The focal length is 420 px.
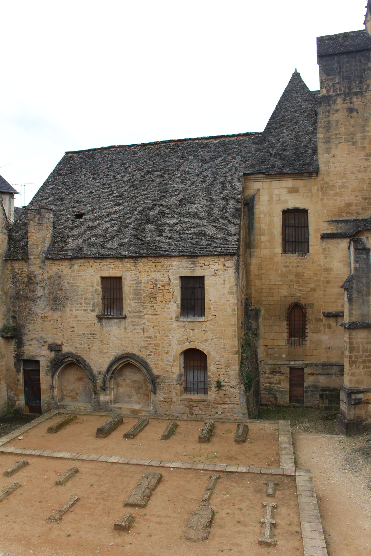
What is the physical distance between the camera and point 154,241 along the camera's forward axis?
58.3ft

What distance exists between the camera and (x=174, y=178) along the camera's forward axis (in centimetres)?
2046

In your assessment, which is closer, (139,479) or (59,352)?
(139,479)

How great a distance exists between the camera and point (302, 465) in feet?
43.4

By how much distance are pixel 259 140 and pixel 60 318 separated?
13.0 meters

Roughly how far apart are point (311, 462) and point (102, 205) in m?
14.3

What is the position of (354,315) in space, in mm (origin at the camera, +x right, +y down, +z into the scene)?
(6239, 1384, 15503)

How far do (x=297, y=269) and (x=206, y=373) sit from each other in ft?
21.3

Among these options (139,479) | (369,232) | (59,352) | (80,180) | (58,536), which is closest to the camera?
(58,536)

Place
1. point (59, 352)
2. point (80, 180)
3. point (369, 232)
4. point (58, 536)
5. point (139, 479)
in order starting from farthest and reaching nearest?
1. point (80, 180)
2. point (59, 352)
3. point (369, 232)
4. point (139, 479)
5. point (58, 536)

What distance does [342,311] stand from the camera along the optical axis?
62.0 feet

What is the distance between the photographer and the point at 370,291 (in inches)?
607

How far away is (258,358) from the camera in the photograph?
19794 millimetres

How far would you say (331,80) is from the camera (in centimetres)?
1883

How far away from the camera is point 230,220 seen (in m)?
17.5

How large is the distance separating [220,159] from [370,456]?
14358 millimetres

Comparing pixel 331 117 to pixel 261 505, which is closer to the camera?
pixel 261 505

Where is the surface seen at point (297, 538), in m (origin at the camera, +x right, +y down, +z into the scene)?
(2.49, 5.79, 9.31)

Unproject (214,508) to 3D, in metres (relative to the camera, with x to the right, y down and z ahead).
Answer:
(0.73, 5.80, 10.52)

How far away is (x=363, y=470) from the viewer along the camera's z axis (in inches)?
502

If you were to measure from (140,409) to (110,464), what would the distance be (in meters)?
4.63

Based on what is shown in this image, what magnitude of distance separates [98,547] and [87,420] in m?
8.19

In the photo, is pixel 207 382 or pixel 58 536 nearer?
pixel 58 536
